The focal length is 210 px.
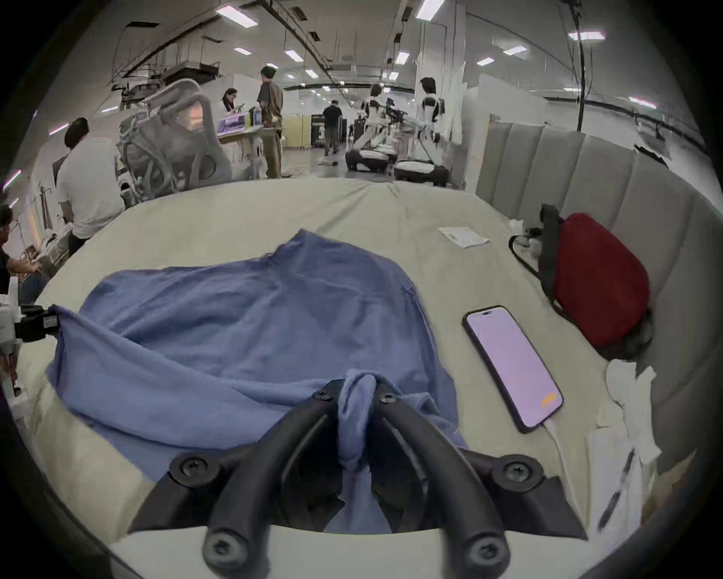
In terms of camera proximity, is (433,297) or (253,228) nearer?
(433,297)

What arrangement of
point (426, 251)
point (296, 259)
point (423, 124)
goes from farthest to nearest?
point (423, 124) > point (426, 251) > point (296, 259)

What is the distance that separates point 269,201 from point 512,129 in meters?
0.82

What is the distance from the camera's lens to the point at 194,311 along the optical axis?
0.21m

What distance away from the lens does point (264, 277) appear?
0.876ft

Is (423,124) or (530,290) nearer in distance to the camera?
(530,290)

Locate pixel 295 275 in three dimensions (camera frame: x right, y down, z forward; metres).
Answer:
(-0.085, -0.018, 0.265)

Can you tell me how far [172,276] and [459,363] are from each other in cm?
43.3

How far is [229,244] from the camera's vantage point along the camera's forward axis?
355mm

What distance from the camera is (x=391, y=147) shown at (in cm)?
326.5

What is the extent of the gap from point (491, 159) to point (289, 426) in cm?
93.2

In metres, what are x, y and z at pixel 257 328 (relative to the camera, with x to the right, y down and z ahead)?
(-0.113, 0.042, 0.212)

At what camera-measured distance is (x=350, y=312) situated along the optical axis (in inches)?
9.31

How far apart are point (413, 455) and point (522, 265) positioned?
0.45 meters

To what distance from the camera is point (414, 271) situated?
319 millimetres

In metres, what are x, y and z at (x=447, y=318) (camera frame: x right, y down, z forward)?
(0.105, 0.036, 0.250)

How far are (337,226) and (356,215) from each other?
0.246ft

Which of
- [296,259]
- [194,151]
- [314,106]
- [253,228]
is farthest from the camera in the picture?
[314,106]

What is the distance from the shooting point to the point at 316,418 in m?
0.07

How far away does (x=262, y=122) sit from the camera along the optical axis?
4.174 ft

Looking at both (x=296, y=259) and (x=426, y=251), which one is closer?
(x=296, y=259)

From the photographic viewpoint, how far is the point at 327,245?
0.972 feet

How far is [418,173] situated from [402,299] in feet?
8.36
